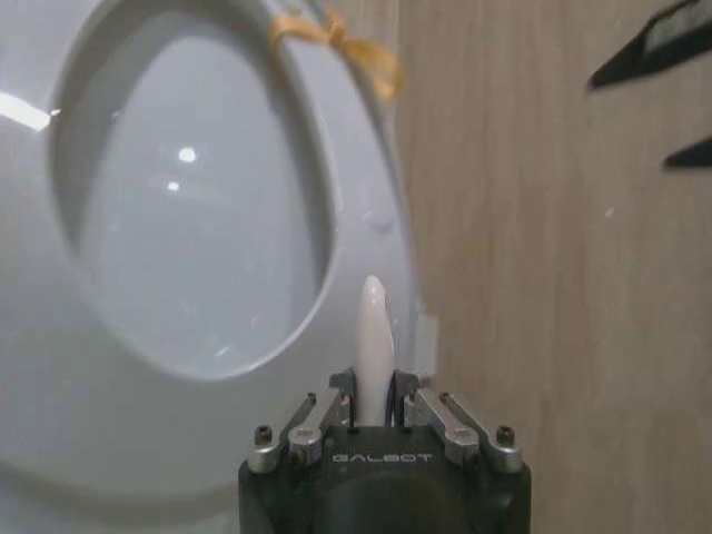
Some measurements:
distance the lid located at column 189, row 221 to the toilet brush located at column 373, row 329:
20.2 centimetres
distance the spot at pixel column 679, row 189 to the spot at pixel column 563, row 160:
16.0 centimetres
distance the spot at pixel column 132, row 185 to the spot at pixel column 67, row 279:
10.8 centimetres
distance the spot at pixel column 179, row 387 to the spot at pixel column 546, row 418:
53.2 centimetres
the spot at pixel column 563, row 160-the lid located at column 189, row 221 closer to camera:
the lid located at column 189, row 221
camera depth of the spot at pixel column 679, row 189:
45.6 centimetres
